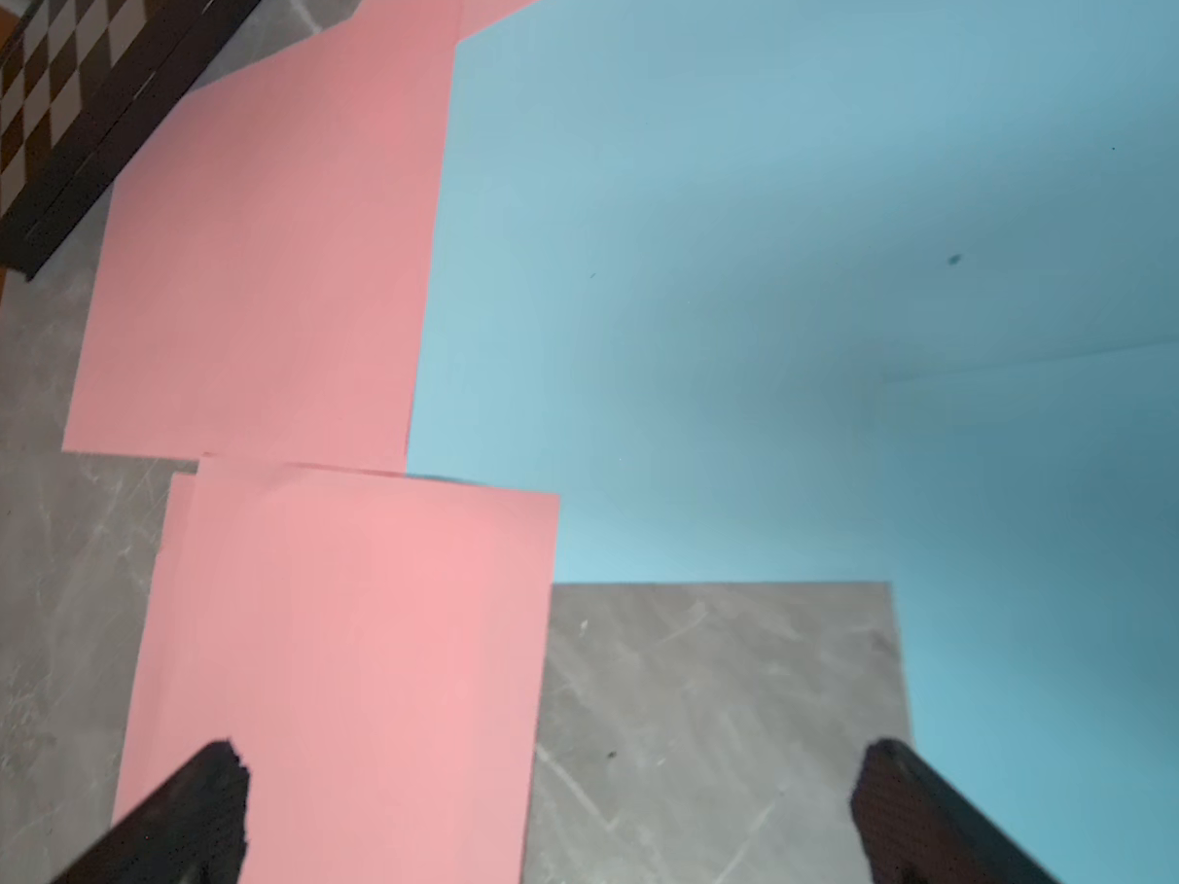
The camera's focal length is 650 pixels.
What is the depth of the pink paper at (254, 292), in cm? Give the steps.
Actual size ≈ 20.6 cm
Opposite edges: (234, 455), (285, 50)
Size in pixels = sqrt((285 - 234)^2 + (455 - 50)^2) = 408 px
Distance from the camera = focal length * actual size / size in pixels = 650 * 20.6 / 408 = 32.8 cm
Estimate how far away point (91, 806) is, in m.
0.329
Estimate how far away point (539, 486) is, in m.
0.223
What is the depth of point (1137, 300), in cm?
14.8
